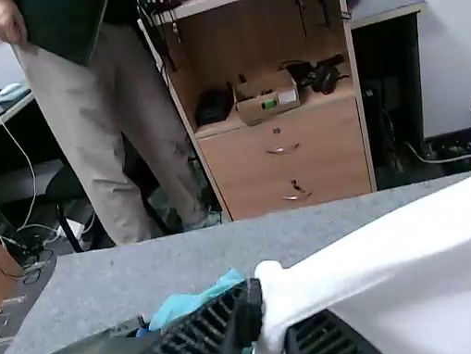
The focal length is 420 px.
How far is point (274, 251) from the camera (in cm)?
58.7
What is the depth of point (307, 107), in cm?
119.6
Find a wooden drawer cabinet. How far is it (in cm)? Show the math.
Pixel: (282, 158)
Opposite edges: (214, 174), (362, 144)
Span in pixels = √((362 - 214)² + (174 - 144)²) = 151 px
Physical span ≈ 47.0 cm
Distance from the camera = focal length · physical span / span in pixels = 420 · 47.0 / 151 = 130.7 cm
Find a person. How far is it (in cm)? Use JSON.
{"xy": [97, 120], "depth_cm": 114.4}
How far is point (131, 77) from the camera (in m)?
1.22
